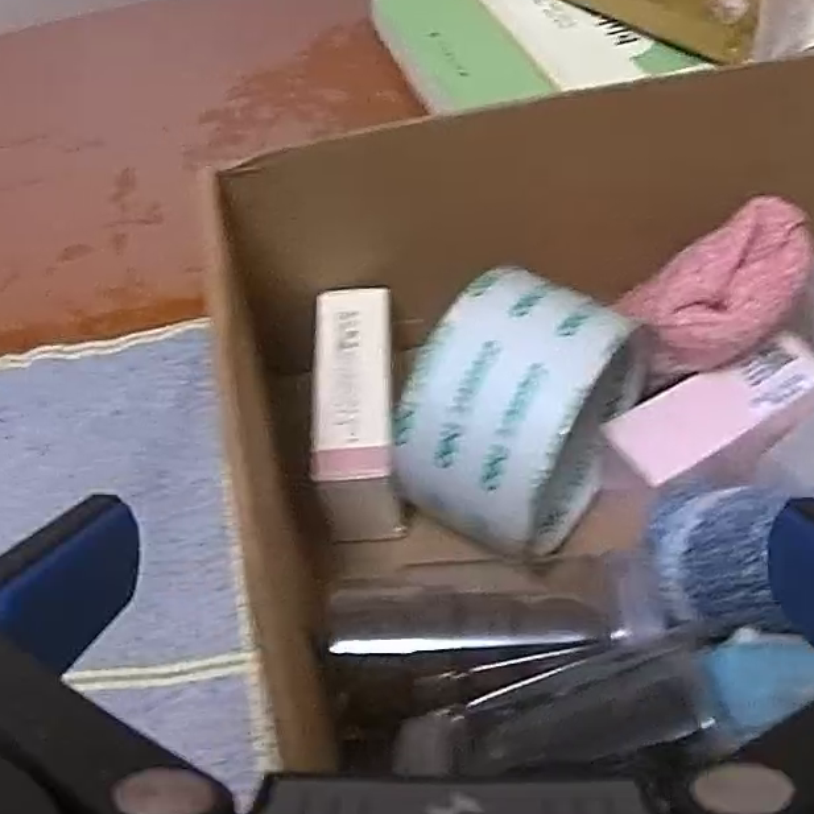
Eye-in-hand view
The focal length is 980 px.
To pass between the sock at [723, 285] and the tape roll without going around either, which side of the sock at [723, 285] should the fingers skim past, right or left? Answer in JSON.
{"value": "left"}

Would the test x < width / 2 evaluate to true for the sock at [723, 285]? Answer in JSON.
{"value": "no"}

